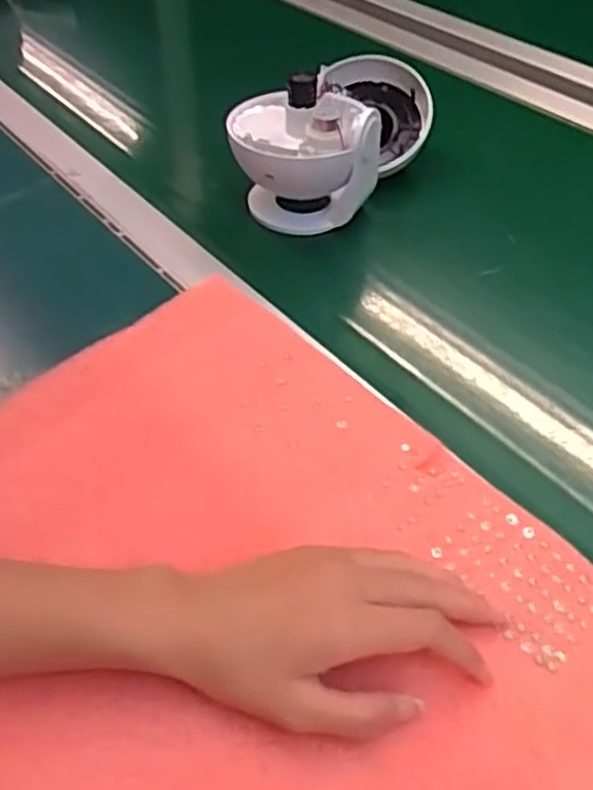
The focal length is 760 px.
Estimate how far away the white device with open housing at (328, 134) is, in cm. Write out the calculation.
Opposite edges: (237, 164), (434, 106)
True size ≈ 17.6 cm
Size in the image = √((434 − 237)² + (164 − 106)²) = 205 px
Depth = focal length × true size ÷ size in the image = 760 × 17.6 ÷ 205 = 65.2 cm
